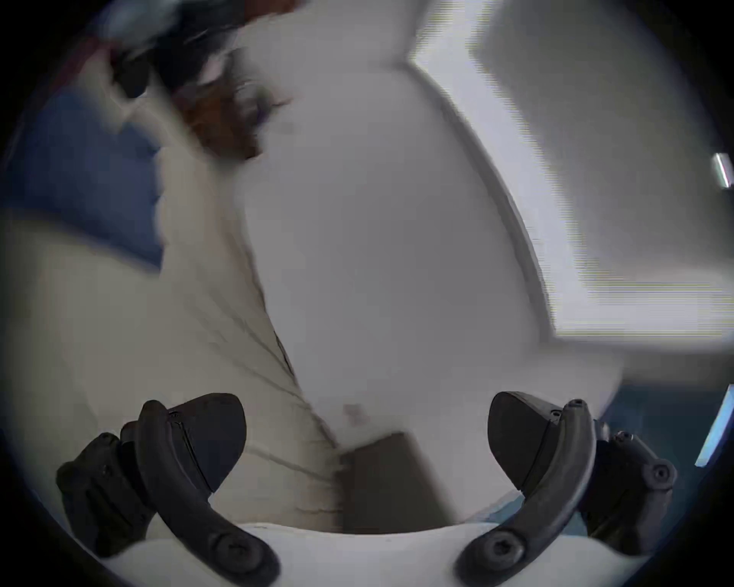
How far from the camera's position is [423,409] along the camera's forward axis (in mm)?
1337

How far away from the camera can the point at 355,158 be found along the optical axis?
1413 millimetres

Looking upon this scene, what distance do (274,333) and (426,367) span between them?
1.01 meters

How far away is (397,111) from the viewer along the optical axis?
1.48 meters

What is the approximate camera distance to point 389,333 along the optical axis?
1355 mm

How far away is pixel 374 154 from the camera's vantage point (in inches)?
56.21

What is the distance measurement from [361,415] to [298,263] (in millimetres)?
1076

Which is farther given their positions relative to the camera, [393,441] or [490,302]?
[490,302]

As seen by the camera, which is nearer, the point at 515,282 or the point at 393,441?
the point at 393,441

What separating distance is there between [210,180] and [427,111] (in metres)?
1.90

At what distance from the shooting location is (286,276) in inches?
52.21

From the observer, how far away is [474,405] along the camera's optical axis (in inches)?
51.23

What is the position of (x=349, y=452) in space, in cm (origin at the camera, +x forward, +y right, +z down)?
(126.2, -12.3, 110.7)

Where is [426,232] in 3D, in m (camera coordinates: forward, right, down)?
(1.418, 0.412, -0.425)

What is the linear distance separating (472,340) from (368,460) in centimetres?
107.1

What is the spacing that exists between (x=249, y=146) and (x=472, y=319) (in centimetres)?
204.6

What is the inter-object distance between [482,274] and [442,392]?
2.906 feet

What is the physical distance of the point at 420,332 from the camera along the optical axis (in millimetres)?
1371

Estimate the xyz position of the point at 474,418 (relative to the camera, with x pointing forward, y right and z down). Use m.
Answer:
(1.169, 0.709, 0.817)

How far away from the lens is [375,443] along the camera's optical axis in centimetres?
127.8
